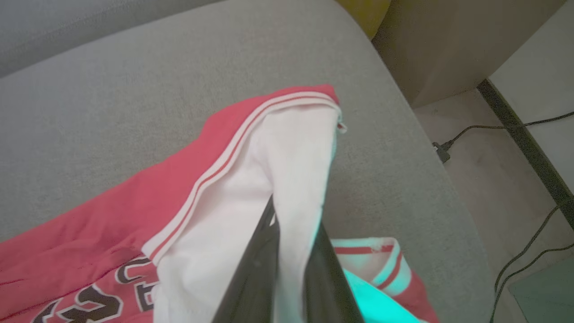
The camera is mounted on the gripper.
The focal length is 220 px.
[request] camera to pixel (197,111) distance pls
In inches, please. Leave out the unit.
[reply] 9.2
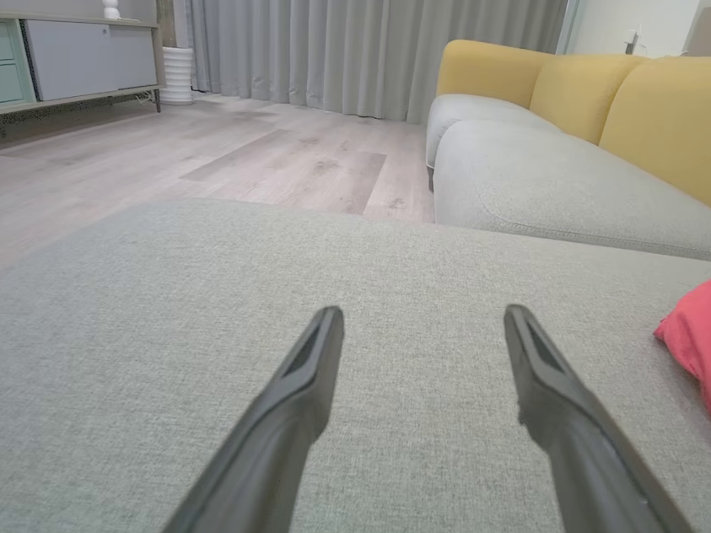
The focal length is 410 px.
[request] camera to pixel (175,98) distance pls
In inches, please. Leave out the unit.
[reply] 121.4
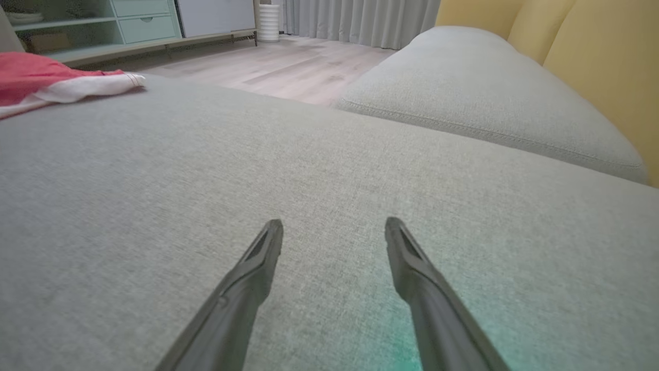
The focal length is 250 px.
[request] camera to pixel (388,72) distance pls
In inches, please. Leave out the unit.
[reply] 22.0
